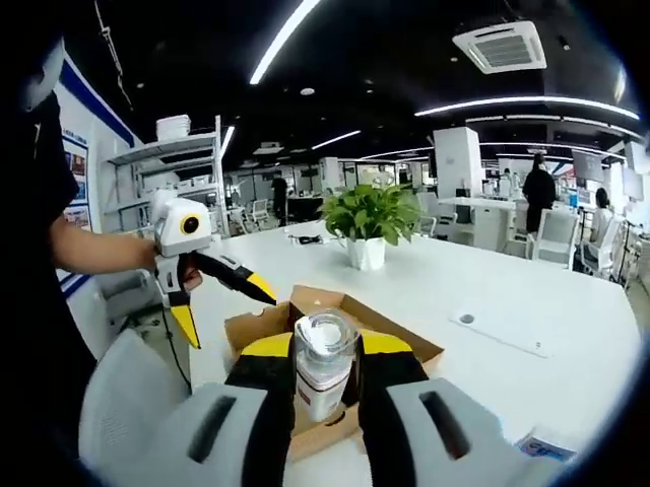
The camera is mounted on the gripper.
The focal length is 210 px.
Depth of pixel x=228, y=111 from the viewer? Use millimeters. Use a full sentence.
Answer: The camera is separated from pixel x=228, y=111 by 3051 millimeters.
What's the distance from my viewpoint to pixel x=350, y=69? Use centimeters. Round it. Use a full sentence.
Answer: In this image, the depth of pixel x=350, y=69 is roughly 231 centimeters.
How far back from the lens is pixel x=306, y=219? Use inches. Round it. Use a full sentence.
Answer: Pixel x=306, y=219 sits 119 inches from the camera.
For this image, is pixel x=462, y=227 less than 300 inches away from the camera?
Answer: yep
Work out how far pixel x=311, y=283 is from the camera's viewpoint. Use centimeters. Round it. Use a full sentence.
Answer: Pixel x=311, y=283 lies at roughly 74 centimeters from the camera.
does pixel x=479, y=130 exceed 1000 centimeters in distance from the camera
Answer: nope
